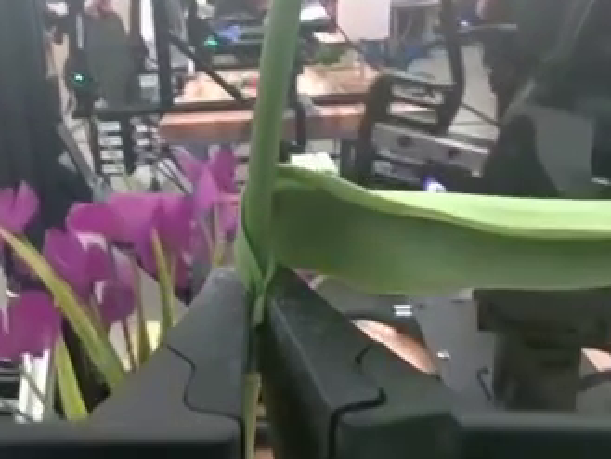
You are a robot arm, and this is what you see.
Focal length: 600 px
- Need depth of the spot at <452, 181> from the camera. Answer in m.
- 0.290 meters.
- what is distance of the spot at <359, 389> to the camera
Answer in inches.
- 2.6 inches.
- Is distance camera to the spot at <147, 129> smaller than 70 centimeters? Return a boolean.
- False
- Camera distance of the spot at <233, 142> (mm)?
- 1670 millimeters.
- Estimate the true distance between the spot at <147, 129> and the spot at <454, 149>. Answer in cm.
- 157.5 centimeters.
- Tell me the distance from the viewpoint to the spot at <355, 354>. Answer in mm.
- 74 millimeters.
